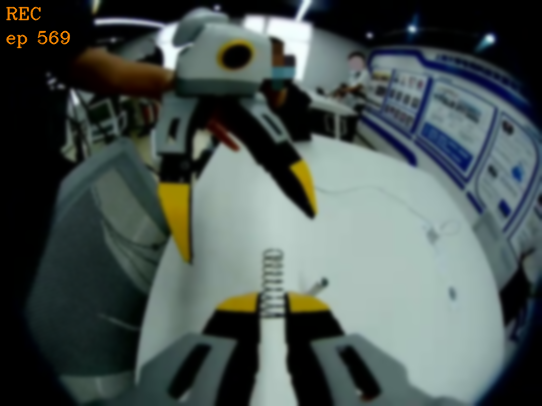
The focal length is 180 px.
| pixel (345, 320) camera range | 19.5 centimetres. |
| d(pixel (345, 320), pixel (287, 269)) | 11.4 centimetres. |
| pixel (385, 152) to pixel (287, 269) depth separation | 254.3 centimetres. |
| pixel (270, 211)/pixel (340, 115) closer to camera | Pixel (270, 211). |
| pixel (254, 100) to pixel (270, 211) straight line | 20.6 centimetres. |
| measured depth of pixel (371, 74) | 288.0 centimetres. |
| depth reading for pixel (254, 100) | 14.8 centimetres. |
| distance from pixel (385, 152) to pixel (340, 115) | 148.2 centimetres. |
